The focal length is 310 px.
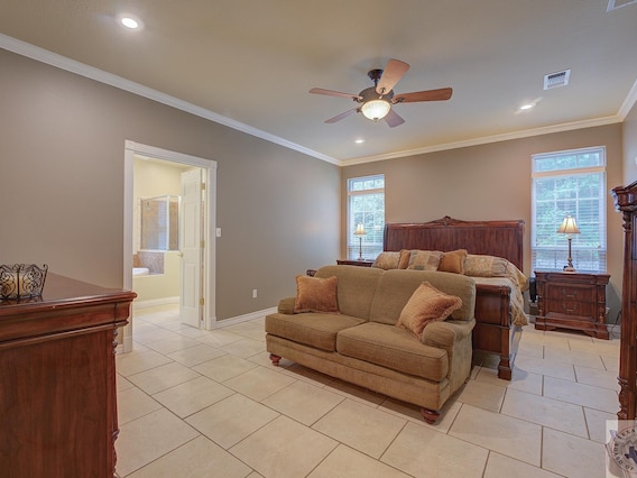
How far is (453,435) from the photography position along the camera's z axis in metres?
1.98

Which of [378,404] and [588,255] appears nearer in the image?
[378,404]

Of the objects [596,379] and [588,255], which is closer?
[596,379]

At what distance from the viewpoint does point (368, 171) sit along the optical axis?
6377 millimetres

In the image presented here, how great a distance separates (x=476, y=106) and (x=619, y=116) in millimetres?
2026

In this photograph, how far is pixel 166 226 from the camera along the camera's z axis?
626cm

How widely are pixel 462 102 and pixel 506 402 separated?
3.22m

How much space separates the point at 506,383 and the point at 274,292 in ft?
11.0

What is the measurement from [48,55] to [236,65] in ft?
5.39

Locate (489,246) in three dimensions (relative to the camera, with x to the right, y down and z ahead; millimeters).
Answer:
(2702, 116, 4928)

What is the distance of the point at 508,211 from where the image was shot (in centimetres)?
492

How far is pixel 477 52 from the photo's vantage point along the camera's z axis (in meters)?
2.75

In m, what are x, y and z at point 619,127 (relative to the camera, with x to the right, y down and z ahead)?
(4.03, -1.50, 4.21)

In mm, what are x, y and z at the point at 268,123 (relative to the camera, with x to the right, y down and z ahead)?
(-726, -1658, 4414)

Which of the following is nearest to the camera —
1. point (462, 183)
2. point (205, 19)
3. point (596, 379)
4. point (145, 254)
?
point (205, 19)

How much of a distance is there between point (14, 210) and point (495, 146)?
613 centimetres

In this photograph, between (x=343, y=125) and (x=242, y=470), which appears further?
(x=343, y=125)

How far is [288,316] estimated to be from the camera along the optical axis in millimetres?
2978

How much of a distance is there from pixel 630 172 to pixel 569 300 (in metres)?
1.72

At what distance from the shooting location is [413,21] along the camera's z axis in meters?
2.37

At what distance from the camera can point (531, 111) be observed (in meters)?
4.03

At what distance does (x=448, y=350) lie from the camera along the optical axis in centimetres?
218

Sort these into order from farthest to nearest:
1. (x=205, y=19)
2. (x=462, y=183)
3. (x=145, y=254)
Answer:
(x=145, y=254), (x=462, y=183), (x=205, y=19)
